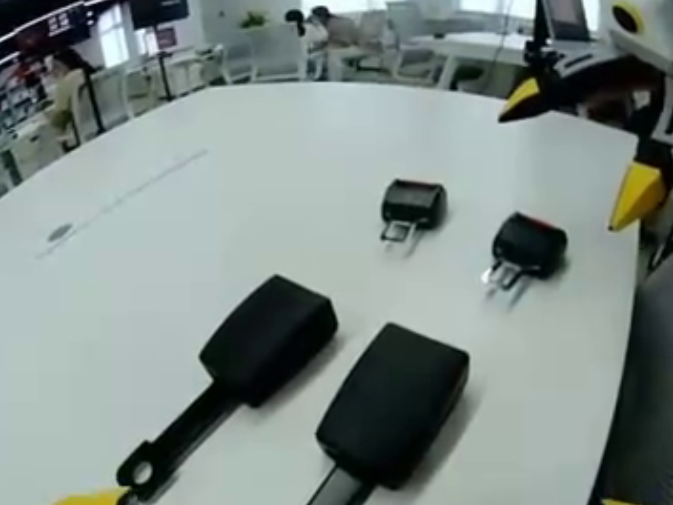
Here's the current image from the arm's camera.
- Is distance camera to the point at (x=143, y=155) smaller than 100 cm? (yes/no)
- Yes.
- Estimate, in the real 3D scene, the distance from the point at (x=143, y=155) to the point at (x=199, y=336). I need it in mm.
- 466 mm.
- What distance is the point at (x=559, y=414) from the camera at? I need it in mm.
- 181 mm.
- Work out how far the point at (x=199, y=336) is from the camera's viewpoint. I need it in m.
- 0.259 m.
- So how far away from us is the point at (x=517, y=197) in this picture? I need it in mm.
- 366 mm.
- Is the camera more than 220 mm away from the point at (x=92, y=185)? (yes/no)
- Yes.
